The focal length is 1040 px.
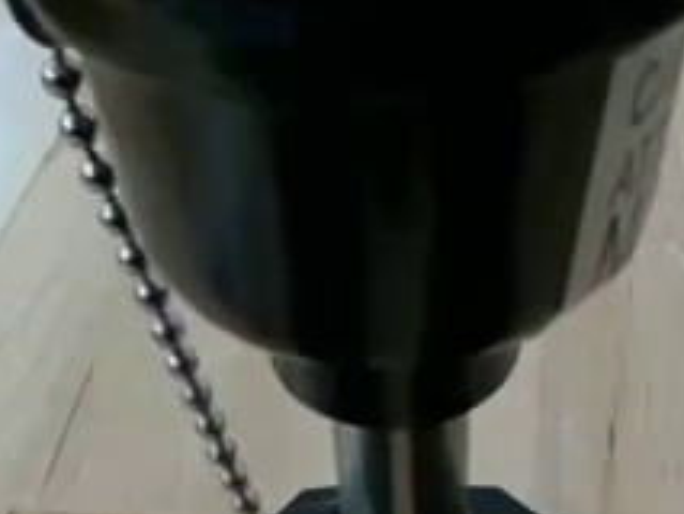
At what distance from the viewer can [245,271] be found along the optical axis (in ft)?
0.22

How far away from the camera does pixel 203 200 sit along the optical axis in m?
0.06

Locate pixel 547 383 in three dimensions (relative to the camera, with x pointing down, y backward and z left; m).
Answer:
(0.035, -0.285, -0.056)

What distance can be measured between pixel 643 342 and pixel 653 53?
247 mm

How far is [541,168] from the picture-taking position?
0.06 metres

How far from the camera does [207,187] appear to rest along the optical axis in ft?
0.21

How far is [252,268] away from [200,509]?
0.21 meters

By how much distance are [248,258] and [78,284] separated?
0.915ft

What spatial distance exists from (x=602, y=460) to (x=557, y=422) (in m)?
0.02

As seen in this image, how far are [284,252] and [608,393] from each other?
23.2 cm

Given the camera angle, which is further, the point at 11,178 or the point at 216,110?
the point at 11,178

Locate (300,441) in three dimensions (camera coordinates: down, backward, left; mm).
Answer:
(50, -274, 11)

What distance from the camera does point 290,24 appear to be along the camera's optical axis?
0.05 metres

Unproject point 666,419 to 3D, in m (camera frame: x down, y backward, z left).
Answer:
(0.043, -0.272, -0.085)

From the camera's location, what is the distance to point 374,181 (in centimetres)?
6.0

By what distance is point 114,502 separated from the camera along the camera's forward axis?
263mm

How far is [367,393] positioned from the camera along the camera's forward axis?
0.07m

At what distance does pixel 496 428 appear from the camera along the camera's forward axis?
274 mm
